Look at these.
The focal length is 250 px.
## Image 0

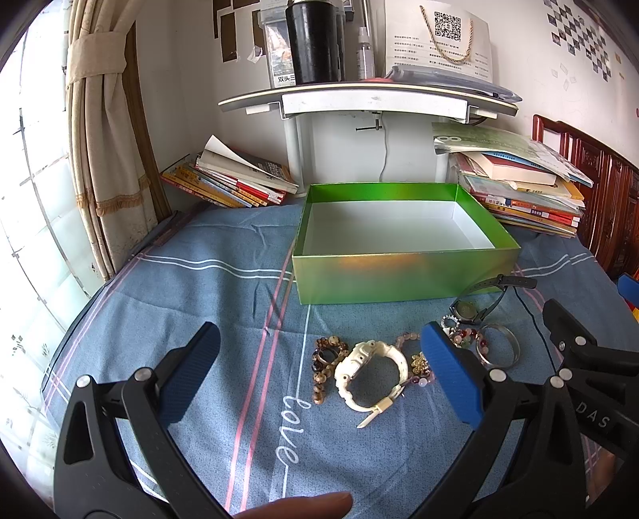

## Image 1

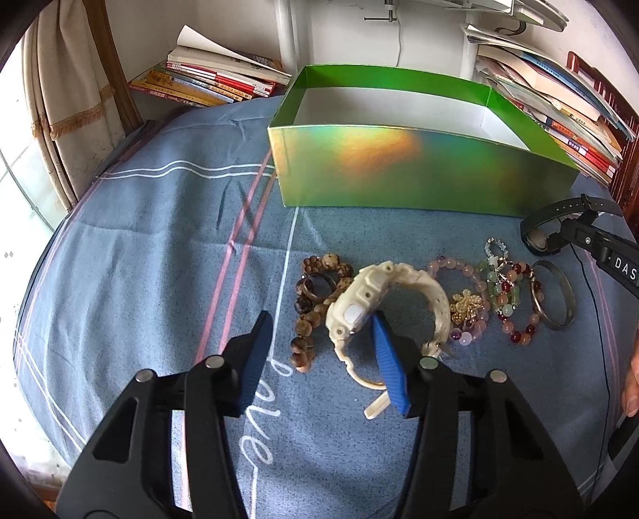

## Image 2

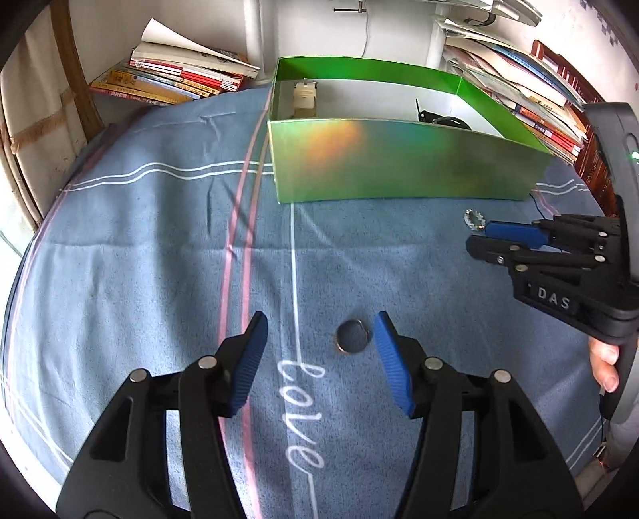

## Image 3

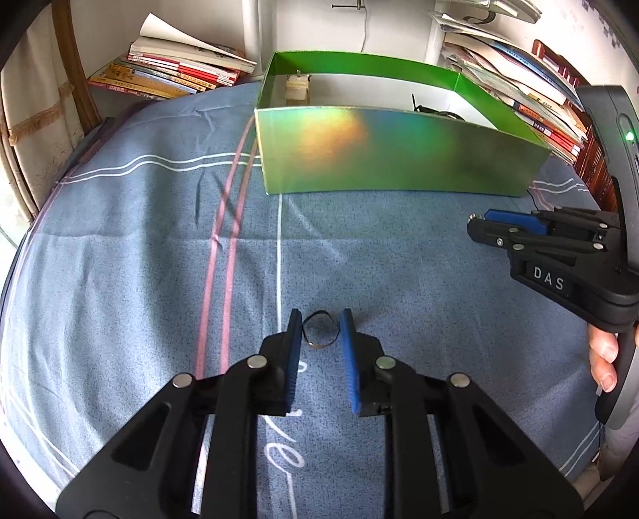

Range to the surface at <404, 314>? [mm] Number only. 137
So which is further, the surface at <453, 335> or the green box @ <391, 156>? green box @ <391, 156>
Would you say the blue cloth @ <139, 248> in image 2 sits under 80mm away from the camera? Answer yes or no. no
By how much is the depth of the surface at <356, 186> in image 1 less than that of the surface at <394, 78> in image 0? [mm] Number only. 122
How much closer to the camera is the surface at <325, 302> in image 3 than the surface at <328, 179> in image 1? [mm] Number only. 31
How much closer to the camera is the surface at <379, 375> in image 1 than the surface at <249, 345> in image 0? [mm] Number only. 126
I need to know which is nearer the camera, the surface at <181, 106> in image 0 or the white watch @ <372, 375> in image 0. white watch @ <372, 375> in image 0
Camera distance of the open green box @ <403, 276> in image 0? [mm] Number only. 253
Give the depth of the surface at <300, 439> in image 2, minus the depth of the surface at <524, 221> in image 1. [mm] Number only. -60
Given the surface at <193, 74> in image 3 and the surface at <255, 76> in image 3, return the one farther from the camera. surface at <255, 76> in image 3
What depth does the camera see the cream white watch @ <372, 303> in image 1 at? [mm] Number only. 109
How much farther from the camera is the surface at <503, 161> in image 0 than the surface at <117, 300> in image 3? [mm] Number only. 173
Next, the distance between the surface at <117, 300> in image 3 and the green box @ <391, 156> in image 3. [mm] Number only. 225
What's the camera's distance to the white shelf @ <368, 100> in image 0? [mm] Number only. 259
